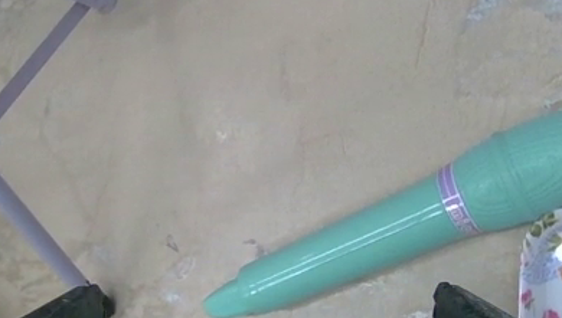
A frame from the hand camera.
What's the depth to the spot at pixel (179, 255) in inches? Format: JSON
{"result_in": 16.7}

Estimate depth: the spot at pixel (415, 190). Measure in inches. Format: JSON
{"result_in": 12.3}

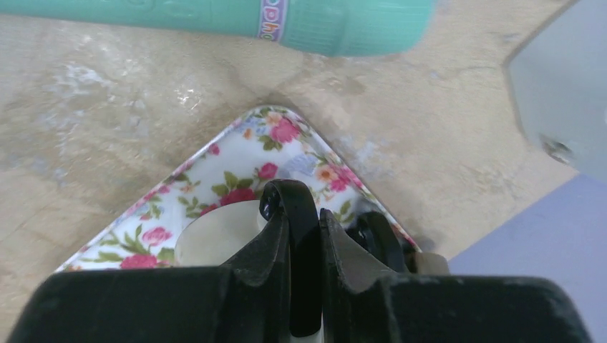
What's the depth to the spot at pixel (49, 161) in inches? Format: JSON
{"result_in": 6.4}

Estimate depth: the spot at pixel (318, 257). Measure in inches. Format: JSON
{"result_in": 4.6}

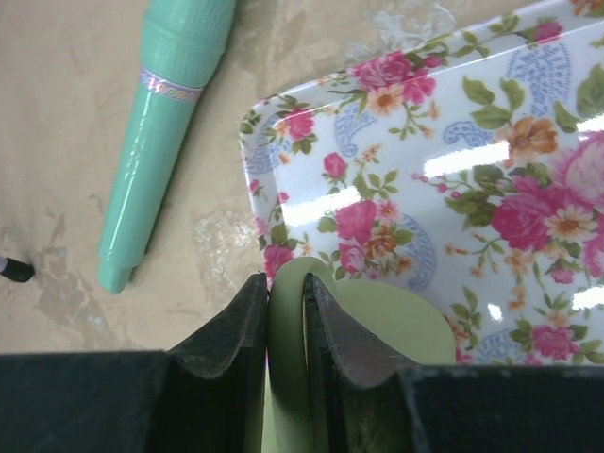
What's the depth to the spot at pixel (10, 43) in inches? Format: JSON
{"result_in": 13.4}

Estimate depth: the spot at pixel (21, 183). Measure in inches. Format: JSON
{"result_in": 14.6}

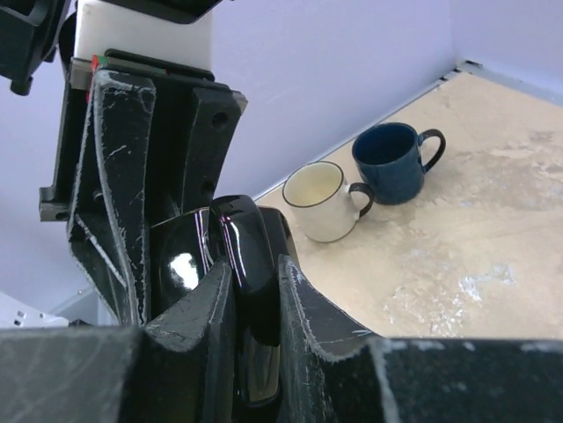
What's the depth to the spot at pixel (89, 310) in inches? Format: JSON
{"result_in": 27.1}

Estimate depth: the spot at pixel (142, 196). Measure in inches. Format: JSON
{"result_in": 6.0}

